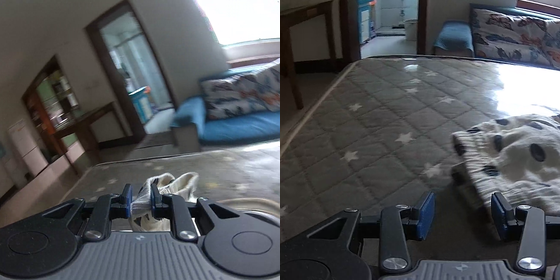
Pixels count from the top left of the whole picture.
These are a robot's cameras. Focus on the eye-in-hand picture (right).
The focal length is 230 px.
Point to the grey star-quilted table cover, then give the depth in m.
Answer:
[374,121], 0.346 m

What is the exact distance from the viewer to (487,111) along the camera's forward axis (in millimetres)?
359

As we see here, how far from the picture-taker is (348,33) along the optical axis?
2102mm

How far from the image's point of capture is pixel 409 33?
10.291 ft

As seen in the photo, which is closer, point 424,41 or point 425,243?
point 425,243

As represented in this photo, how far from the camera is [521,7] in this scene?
1.709m

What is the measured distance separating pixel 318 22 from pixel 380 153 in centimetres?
233.0

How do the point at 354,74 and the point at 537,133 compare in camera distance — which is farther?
the point at 354,74

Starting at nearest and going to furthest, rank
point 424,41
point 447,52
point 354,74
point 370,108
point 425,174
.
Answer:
point 425,174, point 370,108, point 354,74, point 447,52, point 424,41

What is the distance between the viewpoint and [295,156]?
0.955ft

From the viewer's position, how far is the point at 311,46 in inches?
85.58

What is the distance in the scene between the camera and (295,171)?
26.6 cm

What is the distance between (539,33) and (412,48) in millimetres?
1695

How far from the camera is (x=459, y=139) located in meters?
0.236

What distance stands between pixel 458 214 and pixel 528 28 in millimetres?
1784

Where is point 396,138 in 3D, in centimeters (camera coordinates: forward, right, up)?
(31.2, -3.2, 0.2)

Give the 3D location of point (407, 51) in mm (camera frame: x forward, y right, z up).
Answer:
(2720, -186, 1080)

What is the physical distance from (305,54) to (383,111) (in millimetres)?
2403
